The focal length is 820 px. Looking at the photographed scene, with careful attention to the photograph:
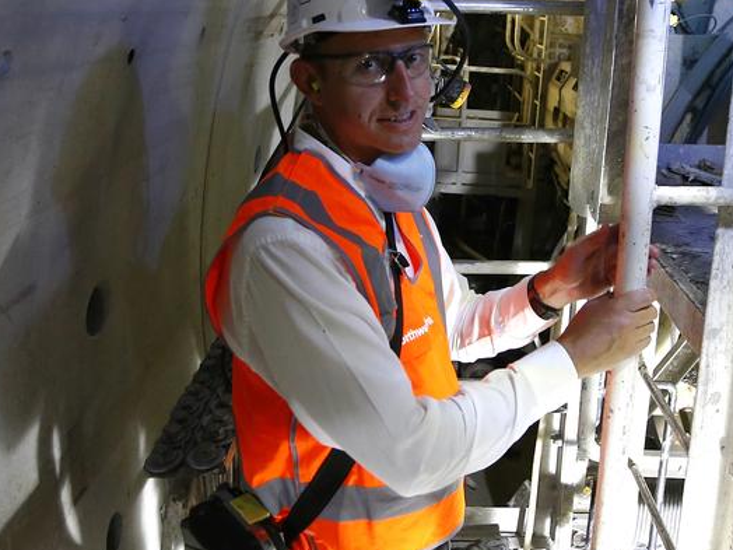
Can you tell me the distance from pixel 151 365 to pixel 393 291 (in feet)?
3.75

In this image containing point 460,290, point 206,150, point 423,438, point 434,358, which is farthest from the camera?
point 206,150

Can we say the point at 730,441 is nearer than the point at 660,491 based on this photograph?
Yes

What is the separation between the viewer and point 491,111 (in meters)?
8.93

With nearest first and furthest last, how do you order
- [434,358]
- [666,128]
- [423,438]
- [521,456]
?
1. [423,438]
2. [434,358]
3. [666,128]
4. [521,456]

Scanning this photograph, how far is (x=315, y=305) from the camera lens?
1620 millimetres

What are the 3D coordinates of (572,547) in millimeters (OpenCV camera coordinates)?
(951, 1259, 4082)

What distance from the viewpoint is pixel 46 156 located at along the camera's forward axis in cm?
166

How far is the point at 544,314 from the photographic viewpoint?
2.43 m

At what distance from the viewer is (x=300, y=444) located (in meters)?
1.95

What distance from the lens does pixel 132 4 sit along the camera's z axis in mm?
1843

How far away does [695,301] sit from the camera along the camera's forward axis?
2.31 meters

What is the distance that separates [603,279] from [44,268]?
4.61 ft

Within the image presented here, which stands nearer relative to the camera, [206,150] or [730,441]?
[730,441]

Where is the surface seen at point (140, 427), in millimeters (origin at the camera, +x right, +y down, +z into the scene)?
(-731, 487, 2654)

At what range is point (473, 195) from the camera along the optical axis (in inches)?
386

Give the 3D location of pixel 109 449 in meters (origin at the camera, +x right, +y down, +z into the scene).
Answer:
(-0.75, 0.51, 2.40)

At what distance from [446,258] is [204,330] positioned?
137 centimetres

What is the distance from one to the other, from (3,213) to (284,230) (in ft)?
1.81

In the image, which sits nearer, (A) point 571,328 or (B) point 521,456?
(A) point 571,328

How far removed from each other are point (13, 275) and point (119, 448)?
991 millimetres

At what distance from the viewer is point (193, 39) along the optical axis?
2.42m

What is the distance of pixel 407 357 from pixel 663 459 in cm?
139
